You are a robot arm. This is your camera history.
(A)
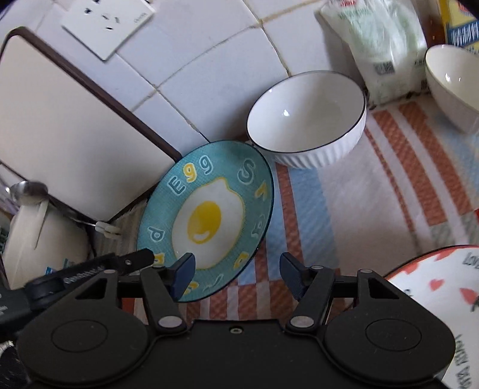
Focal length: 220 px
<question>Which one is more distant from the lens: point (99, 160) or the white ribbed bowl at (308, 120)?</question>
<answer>Point (99, 160).</answer>
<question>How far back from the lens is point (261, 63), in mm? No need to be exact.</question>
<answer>225 mm.</answer>
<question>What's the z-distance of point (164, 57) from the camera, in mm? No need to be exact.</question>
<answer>209 mm.</answer>
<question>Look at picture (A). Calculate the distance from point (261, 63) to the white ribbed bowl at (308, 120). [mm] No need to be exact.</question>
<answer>92 mm.</answer>
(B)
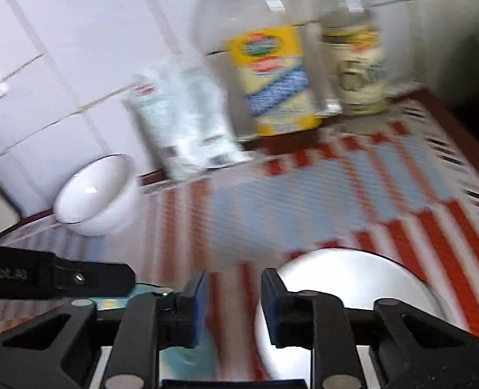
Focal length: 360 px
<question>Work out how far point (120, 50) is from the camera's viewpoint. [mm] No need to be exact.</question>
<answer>395 mm.</answer>
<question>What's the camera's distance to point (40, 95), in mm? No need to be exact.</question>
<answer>417 mm.</answer>
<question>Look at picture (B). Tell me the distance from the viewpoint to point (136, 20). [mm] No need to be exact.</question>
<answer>372 mm.</answer>
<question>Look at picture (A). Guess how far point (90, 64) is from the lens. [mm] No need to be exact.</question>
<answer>192 mm.</answer>
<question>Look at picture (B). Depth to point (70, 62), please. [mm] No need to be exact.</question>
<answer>394 mm.</answer>
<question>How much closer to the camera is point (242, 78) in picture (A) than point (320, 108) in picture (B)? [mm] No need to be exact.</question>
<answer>228 mm.</answer>
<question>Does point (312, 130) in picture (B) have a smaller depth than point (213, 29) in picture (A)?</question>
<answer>No.</answer>
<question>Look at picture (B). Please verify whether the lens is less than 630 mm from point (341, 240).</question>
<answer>Yes.</answer>
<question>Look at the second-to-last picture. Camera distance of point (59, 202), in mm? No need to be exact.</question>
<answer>360 mm.</answer>
